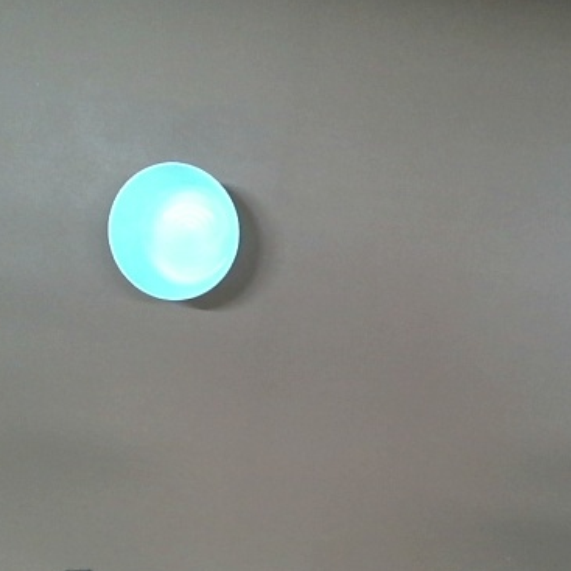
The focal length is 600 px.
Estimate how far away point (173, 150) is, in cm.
56.6
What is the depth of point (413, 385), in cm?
57.6
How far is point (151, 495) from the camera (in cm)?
62.0
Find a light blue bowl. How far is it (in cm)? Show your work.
Position in the image: (175, 231)
Edge pixels: (174, 162), (174, 301)
Size in the image = 301 - 162 = 139 px
Real size ≈ 12.3 cm
Depth = focal length * real size / size in the image = 600 * 12.3 / 139 = 53.1 cm
